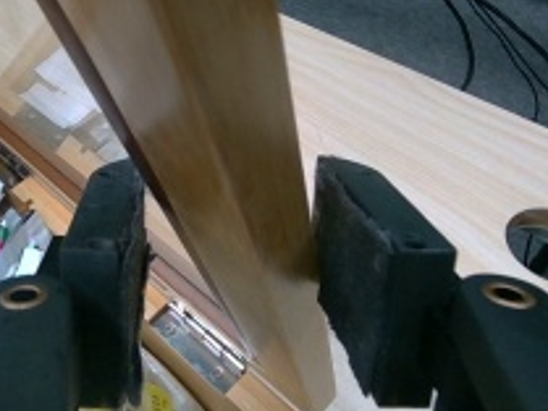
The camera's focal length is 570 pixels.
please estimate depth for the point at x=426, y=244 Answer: 0.079 metres
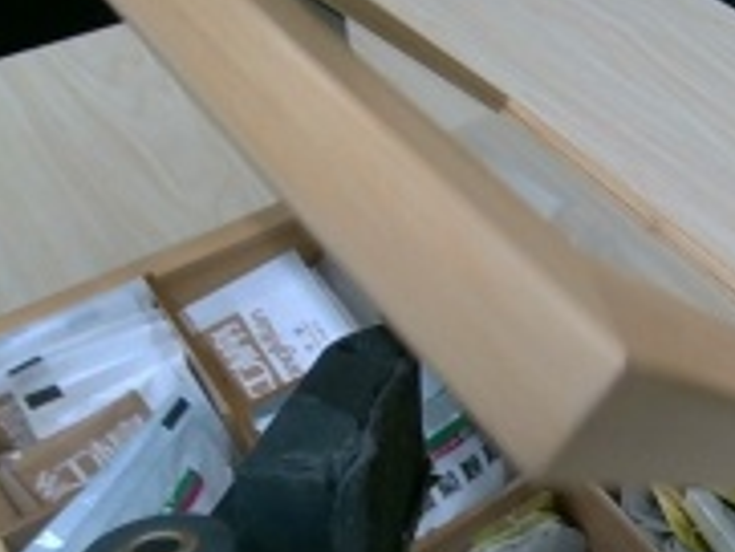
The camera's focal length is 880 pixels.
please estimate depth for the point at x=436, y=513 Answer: 0.255 metres
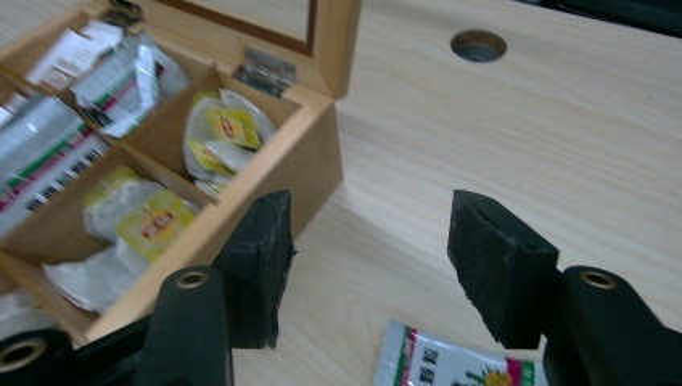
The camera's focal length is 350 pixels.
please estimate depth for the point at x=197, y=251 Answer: 0.144 metres
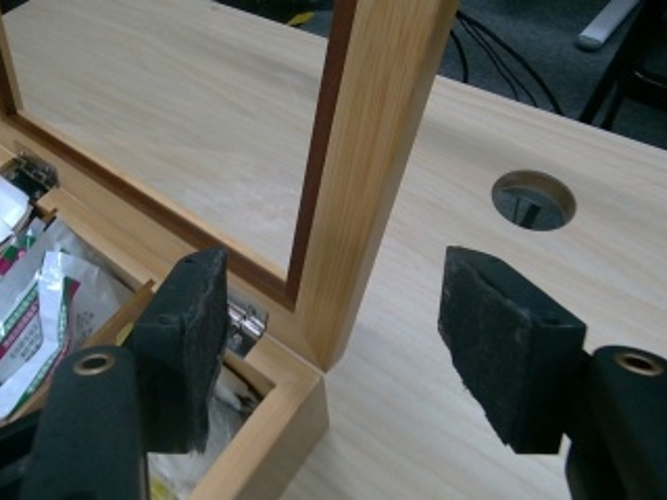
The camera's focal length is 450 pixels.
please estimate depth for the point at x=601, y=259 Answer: 0.271 metres
